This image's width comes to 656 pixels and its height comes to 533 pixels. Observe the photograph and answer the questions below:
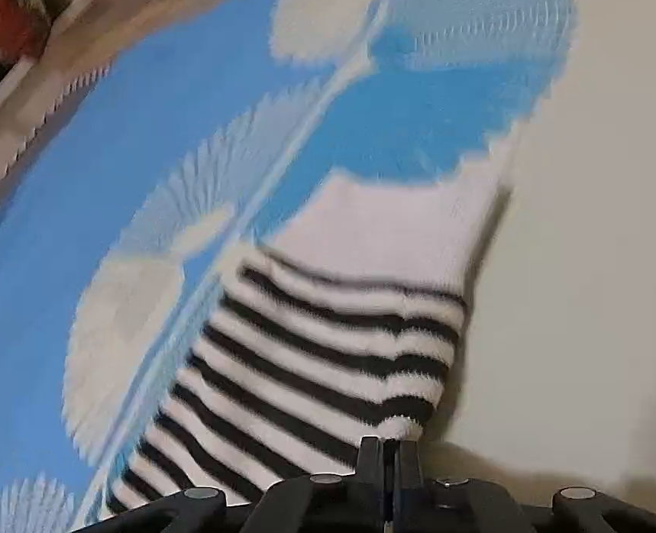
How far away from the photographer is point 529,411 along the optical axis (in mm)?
153

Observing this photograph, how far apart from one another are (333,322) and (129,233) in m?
0.263

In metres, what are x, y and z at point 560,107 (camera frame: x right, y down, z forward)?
(0.093, -0.067, 0.216)

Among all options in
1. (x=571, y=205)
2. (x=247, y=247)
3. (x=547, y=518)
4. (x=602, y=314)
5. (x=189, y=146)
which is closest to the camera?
(x=547, y=518)

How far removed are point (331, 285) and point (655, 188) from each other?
0.127 metres

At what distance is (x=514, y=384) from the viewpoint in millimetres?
162

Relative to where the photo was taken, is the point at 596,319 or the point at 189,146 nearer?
the point at 596,319

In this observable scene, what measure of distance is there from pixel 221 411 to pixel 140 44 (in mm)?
826

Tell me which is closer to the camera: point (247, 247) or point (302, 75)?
point (247, 247)

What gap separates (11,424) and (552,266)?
0.404 m

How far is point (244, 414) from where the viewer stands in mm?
213

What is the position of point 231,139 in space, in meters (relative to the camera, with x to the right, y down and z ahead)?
(-0.070, -0.090, 0.398)

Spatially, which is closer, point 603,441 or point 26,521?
point 603,441

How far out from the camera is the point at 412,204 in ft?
0.758

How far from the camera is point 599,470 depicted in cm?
13.0

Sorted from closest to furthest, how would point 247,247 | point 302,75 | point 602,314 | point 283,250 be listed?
point 602,314 → point 283,250 → point 247,247 → point 302,75

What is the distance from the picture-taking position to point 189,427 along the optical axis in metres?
0.230

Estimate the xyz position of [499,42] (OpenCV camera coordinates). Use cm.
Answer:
(8.4, -11.7, 26.9)

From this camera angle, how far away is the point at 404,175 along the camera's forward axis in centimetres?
25.2

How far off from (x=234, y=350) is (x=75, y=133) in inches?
28.16

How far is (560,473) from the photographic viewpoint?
137 mm

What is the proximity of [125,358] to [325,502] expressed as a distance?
255mm

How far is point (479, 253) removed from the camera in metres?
0.199
